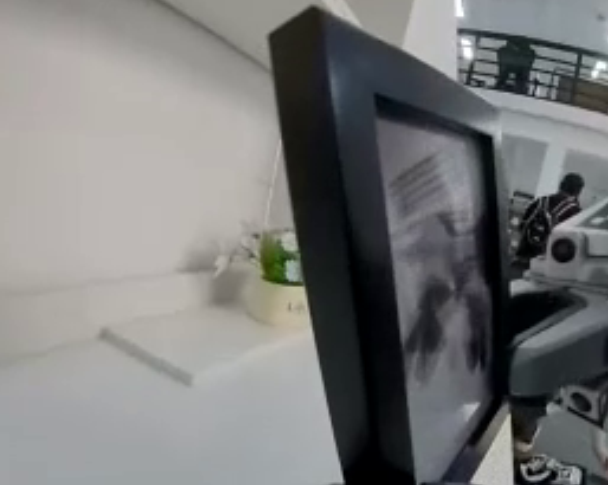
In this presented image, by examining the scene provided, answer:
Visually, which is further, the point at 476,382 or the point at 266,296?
the point at 266,296

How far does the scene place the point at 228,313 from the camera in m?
0.694

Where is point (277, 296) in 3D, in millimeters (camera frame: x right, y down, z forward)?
(-49, 99, 661)

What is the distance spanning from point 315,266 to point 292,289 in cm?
58.4

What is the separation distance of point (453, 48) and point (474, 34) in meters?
2.944

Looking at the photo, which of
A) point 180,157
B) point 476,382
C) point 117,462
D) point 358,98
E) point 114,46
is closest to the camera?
point 358,98

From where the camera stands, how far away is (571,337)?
128 millimetres

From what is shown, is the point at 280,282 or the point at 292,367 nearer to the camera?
the point at 292,367

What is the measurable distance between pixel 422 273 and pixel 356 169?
0.041m

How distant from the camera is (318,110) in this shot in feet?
0.258

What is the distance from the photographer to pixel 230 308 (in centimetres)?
72.3

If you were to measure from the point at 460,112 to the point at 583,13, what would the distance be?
232.13 inches

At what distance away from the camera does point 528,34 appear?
4.040m

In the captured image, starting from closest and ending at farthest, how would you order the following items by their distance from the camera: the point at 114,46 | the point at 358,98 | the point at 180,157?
1. the point at 358,98
2. the point at 114,46
3. the point at 180,157

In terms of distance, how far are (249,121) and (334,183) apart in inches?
29.13

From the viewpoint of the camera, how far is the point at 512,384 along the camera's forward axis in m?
0.125

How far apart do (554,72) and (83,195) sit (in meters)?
5.074

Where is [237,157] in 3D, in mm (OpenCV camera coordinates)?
(-138, -176, 762)

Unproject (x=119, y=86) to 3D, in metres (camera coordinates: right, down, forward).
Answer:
(-0.273, -0.232, 0.514)

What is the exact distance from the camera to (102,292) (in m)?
0.532

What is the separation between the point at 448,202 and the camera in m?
0.113

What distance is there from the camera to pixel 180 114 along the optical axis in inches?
24.36
